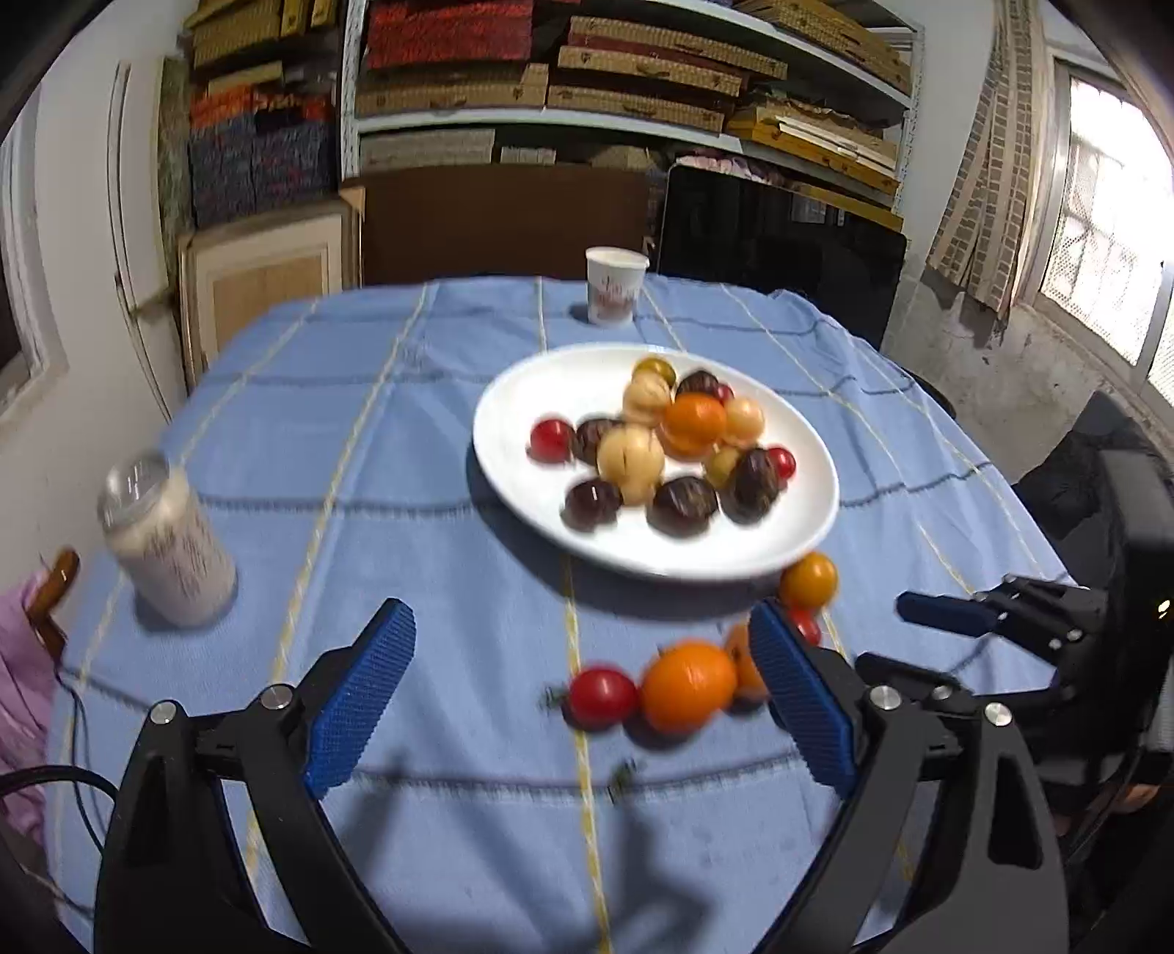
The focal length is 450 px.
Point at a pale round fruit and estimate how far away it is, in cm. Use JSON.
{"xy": [631, 455], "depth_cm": 25.9}
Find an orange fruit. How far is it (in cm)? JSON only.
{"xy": [687, 687], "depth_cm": 16.7}
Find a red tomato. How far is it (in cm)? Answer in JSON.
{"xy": [602, 695], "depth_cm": 17.6}
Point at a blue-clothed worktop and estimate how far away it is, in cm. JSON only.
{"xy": [367, 455], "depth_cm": 30.4}
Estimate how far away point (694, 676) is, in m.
0.169
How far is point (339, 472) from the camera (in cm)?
28.7
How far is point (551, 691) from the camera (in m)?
0.197
